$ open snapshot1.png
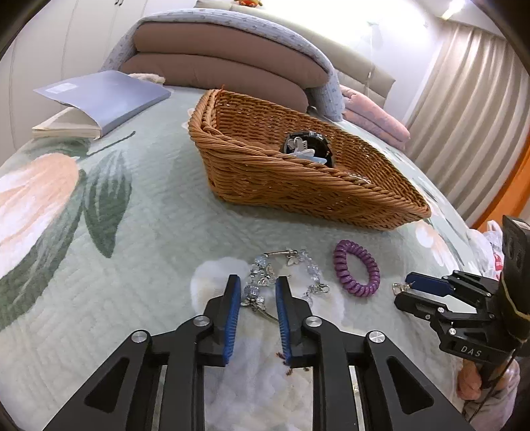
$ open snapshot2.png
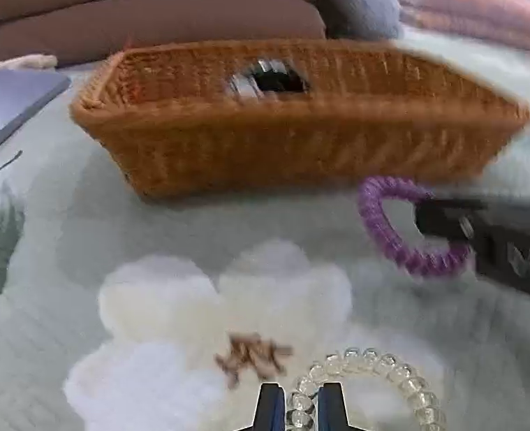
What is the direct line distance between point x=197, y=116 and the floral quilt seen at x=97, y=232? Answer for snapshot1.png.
Approx. 11.0 cm
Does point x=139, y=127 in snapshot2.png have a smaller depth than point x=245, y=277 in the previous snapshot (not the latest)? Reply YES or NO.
NO
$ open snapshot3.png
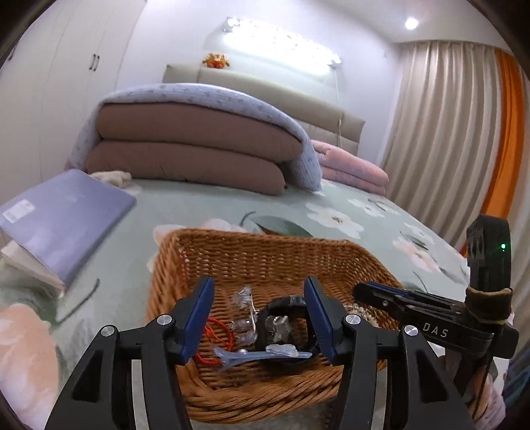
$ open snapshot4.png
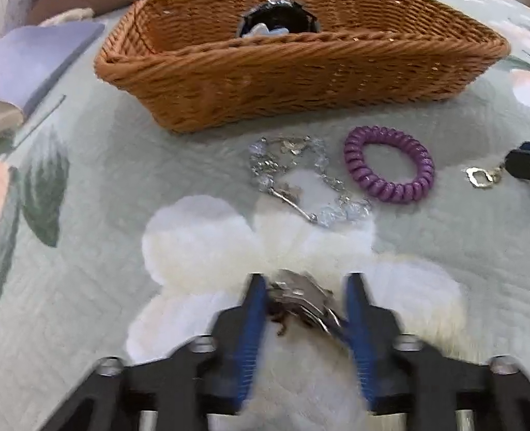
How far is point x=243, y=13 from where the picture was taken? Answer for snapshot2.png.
Approx. 67.5 cm
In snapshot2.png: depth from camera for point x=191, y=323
Approx. 17.1 cm
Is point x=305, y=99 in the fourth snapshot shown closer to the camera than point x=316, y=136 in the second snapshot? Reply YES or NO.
YES
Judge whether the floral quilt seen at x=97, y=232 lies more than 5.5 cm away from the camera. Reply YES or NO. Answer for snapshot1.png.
YES
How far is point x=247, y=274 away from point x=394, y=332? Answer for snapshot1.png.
Approx. 13.9 cm
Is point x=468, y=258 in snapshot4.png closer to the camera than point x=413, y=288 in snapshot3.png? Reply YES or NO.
YES
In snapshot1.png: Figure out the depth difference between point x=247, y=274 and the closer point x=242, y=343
Approx. 3.5 cm
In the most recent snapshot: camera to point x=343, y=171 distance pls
Approx. 17.1 cm
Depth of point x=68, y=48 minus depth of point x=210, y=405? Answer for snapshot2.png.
Approx. 49.0 cm
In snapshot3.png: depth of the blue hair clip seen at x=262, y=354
Approx. 13.1 cm
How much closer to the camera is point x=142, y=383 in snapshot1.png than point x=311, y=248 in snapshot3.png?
23.0 cm
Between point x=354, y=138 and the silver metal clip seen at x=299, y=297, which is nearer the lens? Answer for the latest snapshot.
The silver metal clip seen at x=299, y=297
